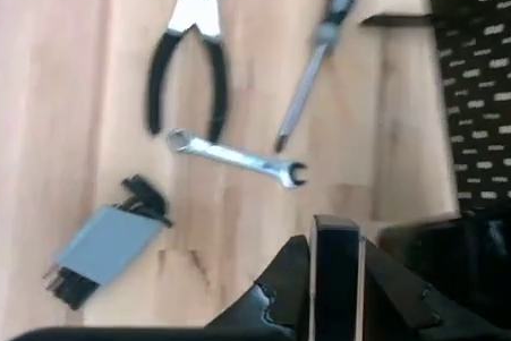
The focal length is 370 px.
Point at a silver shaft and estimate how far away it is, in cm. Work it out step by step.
Location: (296, 109)
Edges: (278, 152), (323, 44)
Span in the image = sqrt((323 - 278)^2 + (152 - 44)^2) = 117 px
Real span ≈ 10.2 cm
Depth = focal length * real span / span in the image = 370 * 10.2 / 117 = 32.3 cm
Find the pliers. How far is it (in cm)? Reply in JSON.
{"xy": [197, 5], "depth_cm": 27.7}
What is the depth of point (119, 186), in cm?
25.9
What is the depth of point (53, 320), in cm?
24.4
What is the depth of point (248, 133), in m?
0.29
